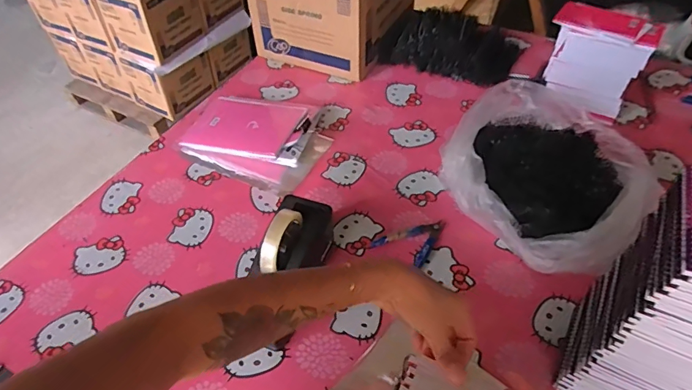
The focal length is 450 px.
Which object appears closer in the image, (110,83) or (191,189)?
(191,189)

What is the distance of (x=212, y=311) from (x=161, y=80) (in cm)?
203.3

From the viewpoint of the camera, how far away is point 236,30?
2440 mm

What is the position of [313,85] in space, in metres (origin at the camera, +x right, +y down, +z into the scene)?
(-0.078, -0.252, 1.054)

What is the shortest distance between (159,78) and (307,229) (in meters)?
1.789

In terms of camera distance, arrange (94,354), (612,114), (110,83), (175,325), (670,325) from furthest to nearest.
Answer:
1. (110,83)
2. (612,114)
3. (670,325)
4. (175,325)
5. (94,354)

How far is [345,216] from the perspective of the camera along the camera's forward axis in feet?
2.510

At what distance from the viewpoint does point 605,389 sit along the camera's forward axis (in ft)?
1.714

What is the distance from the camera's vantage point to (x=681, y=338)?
0.418 meters

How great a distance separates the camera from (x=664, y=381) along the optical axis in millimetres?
466

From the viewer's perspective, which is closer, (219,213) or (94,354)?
(94,354)

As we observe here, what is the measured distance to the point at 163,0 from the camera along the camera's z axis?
6.523ft

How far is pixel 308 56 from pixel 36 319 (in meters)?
0.773

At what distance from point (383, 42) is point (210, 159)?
1.632 ft

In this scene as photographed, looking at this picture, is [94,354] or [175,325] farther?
[175,325]

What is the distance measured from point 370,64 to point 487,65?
0.832 ft

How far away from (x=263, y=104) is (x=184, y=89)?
4.829 ft

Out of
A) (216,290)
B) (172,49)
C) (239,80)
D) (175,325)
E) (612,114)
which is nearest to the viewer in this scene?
(175,325)

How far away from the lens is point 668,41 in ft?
7.358

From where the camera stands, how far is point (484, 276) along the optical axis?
0.690 m

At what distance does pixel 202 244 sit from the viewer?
72.9cm

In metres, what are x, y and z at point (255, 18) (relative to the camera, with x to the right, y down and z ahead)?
(-0.217, -0.415, 1.066)

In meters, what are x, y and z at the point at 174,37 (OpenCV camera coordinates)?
(-0.816, -0.744, 2.102)
